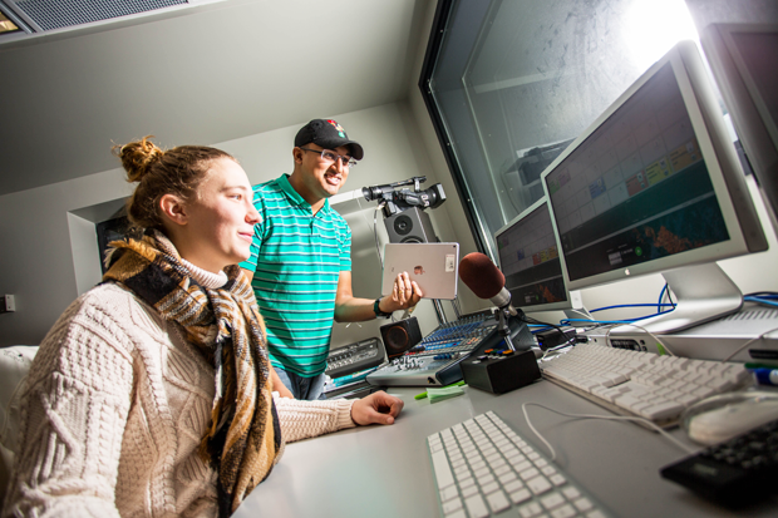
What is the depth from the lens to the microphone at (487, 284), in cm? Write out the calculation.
Edges: (461, 259), (516, 314)
True size parallel to the image plane ≈ 21.4 cm
Size in the image = √((516 - 461)² + (314 - 259)²) = 78 px
Focal length ≈ 390 px
Distance = focal length · true size / size in the image = 390 · 21.4 / 78 = 107.0 cm
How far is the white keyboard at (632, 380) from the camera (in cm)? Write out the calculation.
Edges: (542, 364), (732, 389)
True size parallel to the image plane ≈ 26.5 cm
Size in the image = √((732 - 542)² + (389 - 364)²) = 192 px
Distance = focal length · true size / size in the image = 390 · 26.5 / 192 = 53.8 cm
